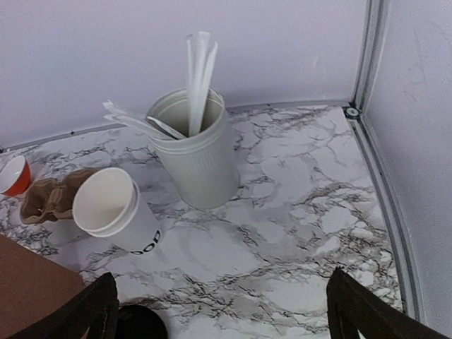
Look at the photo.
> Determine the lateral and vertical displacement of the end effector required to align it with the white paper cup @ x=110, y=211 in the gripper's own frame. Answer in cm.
left: 15.7 cm, down: 10.9 cm
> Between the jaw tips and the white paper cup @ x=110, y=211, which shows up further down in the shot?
the jaw tips
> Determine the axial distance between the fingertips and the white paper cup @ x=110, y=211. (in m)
~0.201 m
